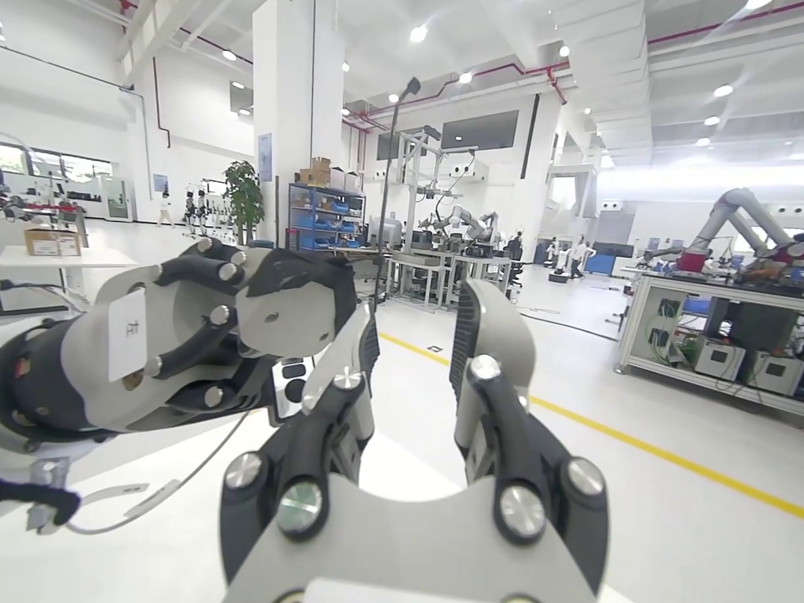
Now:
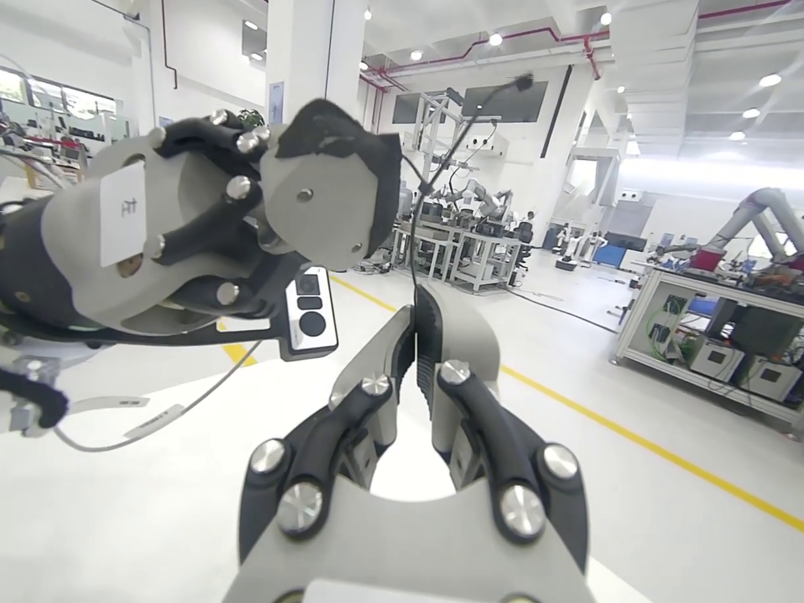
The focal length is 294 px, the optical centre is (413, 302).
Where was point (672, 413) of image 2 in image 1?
[684, 419]
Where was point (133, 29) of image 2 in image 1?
[128, 98]
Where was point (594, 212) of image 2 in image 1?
[579, 224]
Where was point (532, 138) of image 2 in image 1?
[511, 162]
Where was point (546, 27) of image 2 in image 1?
[511, 63]
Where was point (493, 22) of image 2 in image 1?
[462, 63]
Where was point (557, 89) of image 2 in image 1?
[528, 116]
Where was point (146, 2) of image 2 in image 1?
[139, 74]
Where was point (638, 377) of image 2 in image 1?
[645, 384]
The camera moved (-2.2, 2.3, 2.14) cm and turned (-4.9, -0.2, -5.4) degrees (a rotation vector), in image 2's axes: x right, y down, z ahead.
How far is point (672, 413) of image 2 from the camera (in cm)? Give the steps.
In image 1: (684, 419)
Lens distortion: small
Without the rotation = (684, 419) rotated by (4.9, 0.2, 5.4) degrees = (666, 415)
Shift in x = 666 - 672 = -6 px, too small to triangulate
Estimated depth ~ 215.0 cm
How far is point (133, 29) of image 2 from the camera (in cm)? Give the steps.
In image 1: (128, 98)
Lens distortion: small
Without the rotation = (128, 98) rotated by (4.9, 0.2, 5.4) degrees = (133, 31)
Shift in y = 31 - 29 = 2 px, too small to triangulate
Estimated depth ~ 438.9 cm
